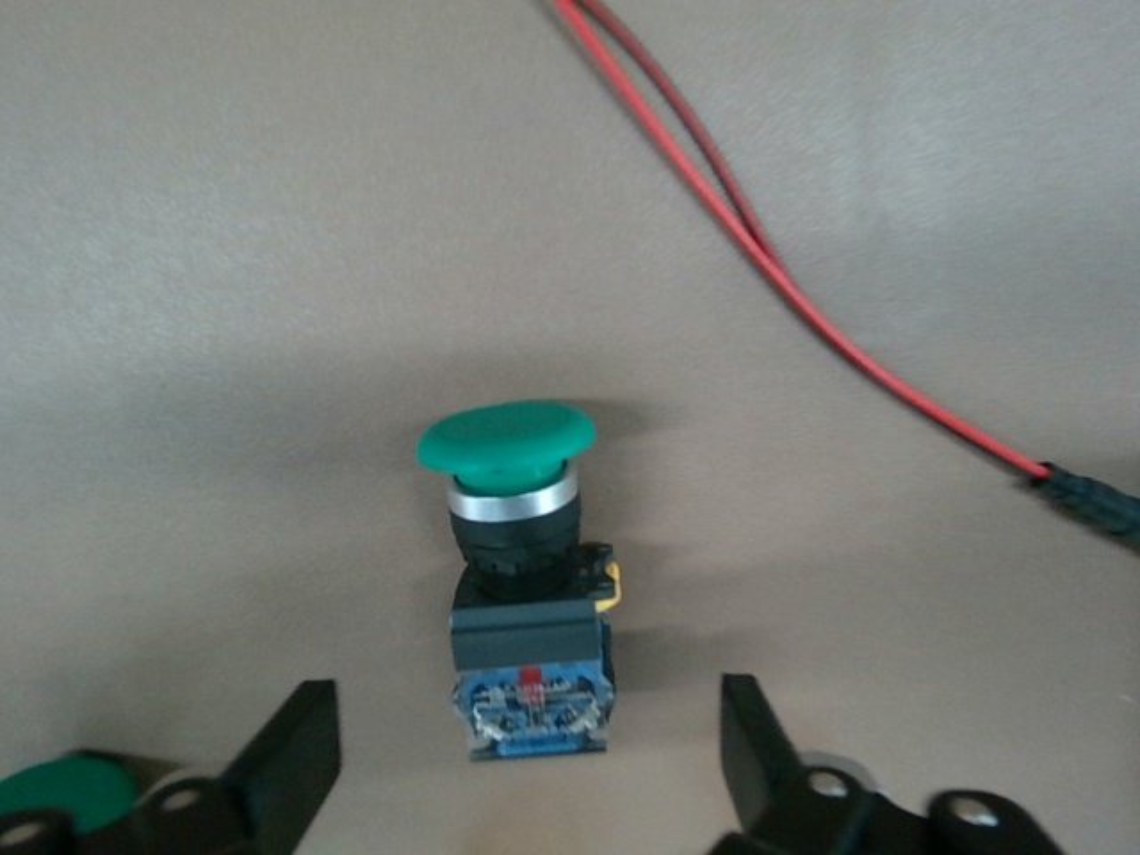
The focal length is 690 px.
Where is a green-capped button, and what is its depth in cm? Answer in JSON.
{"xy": [504, 449], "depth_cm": 14.3}
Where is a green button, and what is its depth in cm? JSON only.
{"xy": [89, 788], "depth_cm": 18.0}
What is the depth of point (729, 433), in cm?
16.9
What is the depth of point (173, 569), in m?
0.179
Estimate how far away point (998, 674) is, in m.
0.181
